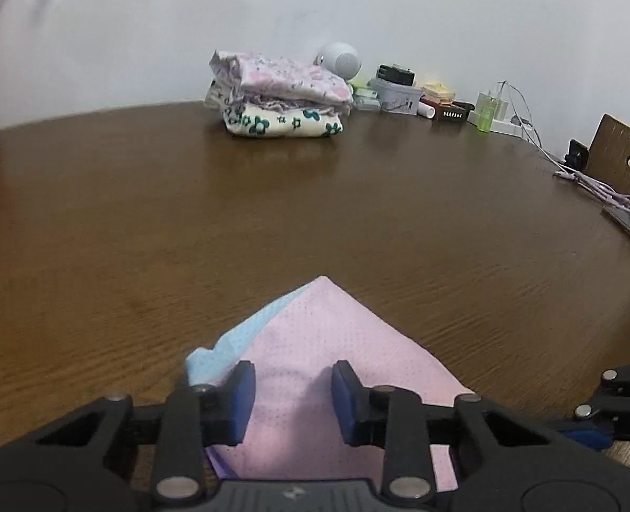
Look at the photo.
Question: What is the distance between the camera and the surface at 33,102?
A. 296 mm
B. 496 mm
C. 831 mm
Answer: B

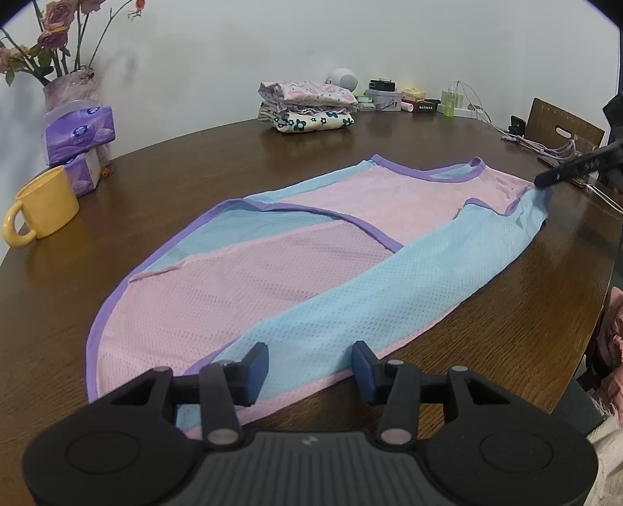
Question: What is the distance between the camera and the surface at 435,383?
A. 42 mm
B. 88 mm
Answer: B

